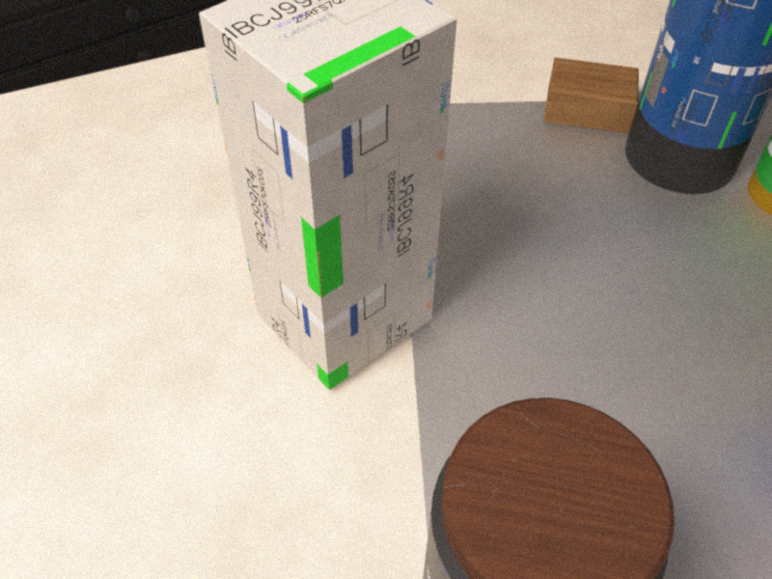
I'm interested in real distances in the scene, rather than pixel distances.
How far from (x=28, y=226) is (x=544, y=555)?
15.99 inches

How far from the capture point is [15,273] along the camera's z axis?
496 mm

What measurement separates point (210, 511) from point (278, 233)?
0.144 meters

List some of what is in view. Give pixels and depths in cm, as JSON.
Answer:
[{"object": "box", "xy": [336, 165], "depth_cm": 32.4}]

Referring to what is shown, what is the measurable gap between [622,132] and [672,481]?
0.878 ft

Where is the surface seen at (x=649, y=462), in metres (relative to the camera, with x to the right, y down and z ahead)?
(0.089, 0.059, 0.274)

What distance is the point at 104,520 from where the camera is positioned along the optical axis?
0.398m

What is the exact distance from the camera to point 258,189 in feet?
1.208

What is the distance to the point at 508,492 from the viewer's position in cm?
26.7

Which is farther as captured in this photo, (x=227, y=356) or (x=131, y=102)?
(x=131, y=102)

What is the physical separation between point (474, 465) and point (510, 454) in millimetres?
13

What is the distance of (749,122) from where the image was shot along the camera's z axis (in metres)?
0.497

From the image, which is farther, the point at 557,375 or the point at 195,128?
the point at 195,128

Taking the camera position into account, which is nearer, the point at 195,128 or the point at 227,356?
the point at 227,356

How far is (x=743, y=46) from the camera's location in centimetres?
45.0

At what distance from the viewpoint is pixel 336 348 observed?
0.417 m

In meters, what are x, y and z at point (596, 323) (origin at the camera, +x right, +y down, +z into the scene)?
(0.123, 0.020, 0.472)

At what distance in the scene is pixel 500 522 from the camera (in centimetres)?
26.0
